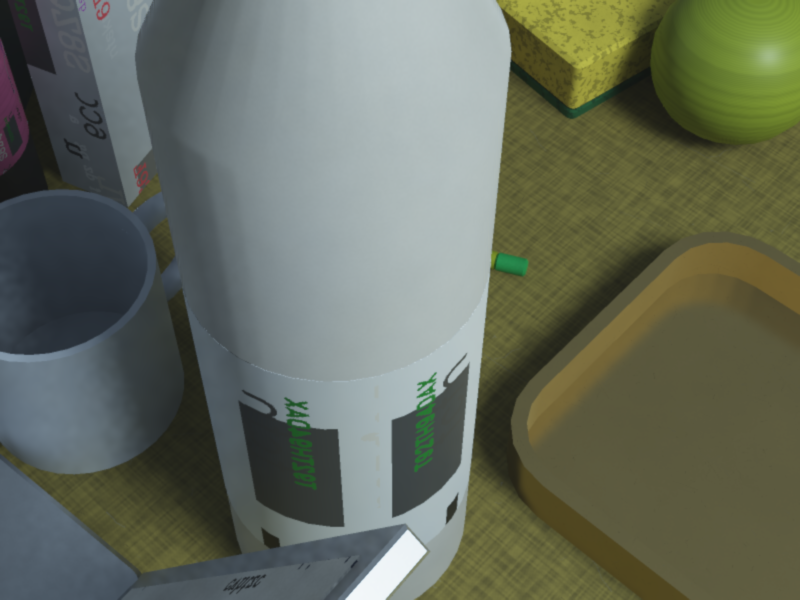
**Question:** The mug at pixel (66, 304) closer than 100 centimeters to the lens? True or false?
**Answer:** True.

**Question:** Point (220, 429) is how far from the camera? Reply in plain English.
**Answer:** Point (220, 429) lies at roughly 39 centimeters from the camera.

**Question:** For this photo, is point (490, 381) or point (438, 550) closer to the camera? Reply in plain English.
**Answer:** Of point (490, 381) and point (438, 550), the one in front from the camera's view is point (438, 550).

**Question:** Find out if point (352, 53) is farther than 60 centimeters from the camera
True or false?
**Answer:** False.

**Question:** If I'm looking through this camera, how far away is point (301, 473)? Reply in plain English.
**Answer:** The z-distance from the camera to point (301, 473) is 37 centimeters.

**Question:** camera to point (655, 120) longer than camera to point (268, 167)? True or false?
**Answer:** True.

